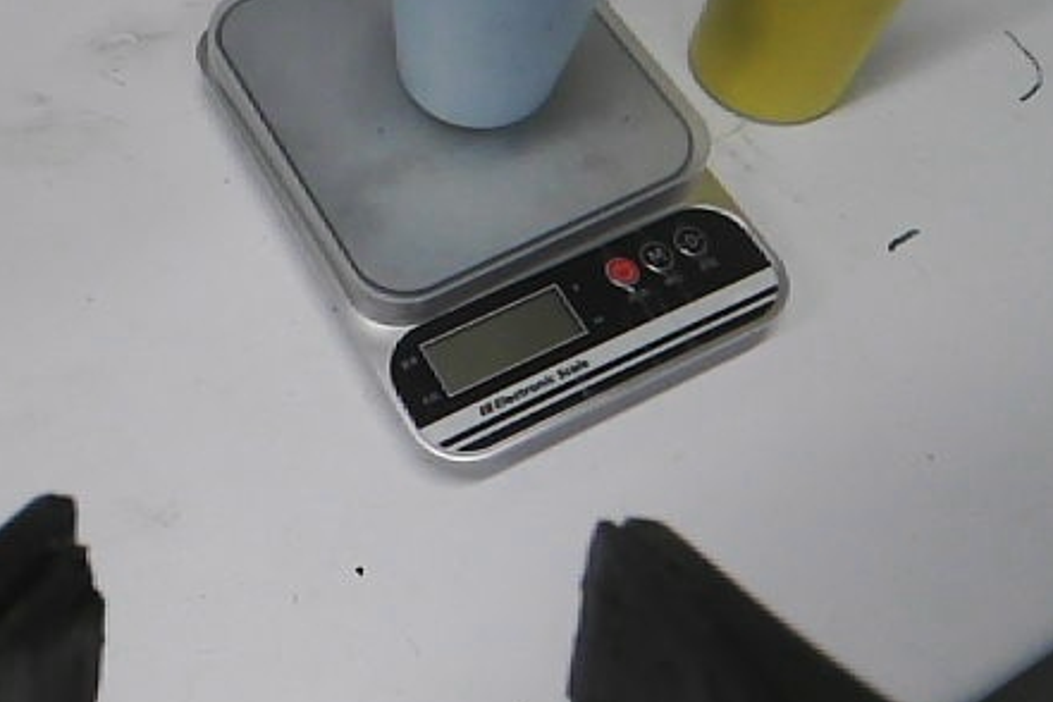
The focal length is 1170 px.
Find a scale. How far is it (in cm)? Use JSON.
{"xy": [545, 268], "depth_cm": 40.6}
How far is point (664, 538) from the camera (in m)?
0.107
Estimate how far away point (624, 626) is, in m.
0.108
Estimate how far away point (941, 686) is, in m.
0.365
